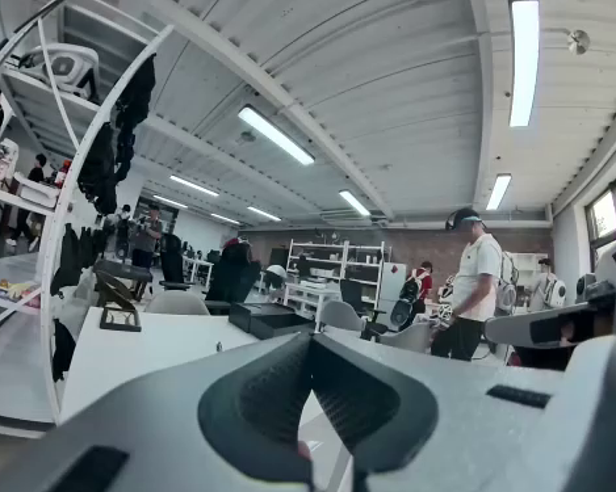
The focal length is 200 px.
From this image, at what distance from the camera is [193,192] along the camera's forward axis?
4331 millimetres

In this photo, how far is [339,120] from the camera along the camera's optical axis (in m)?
2.128

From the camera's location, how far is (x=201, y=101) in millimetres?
1996

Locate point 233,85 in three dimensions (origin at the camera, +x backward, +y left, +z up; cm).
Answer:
(-174.5, 83.8, 178.8)

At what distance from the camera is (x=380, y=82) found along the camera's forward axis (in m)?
1.486

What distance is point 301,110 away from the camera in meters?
1.994

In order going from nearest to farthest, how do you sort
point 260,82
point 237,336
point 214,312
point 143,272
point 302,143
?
point 237,336, point 214,312, point 260,82, point 143,272, point 302,143

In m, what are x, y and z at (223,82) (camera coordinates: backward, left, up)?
(-1.689, 0.934, 1.816)

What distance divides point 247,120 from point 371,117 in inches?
55.31

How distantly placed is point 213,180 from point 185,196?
0.862 meters

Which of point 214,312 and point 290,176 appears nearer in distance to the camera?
point 214,312

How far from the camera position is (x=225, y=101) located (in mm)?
1996

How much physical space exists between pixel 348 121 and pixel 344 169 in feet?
2.860

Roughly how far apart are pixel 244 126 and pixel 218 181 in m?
2.210

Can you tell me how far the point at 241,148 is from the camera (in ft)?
10.018

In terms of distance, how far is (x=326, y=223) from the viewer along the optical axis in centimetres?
503.6

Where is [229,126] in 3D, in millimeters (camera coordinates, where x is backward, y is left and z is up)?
(-2493, 1154, 1745)

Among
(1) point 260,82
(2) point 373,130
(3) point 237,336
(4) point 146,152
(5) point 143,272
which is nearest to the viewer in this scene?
(3) point 237,336

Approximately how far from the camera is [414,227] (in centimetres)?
444.5

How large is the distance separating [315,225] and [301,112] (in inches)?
129.12

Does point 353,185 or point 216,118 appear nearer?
point 216,118

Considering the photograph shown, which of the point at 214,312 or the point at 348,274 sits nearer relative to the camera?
the point at 214,312

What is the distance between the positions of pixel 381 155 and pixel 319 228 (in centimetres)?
265.9
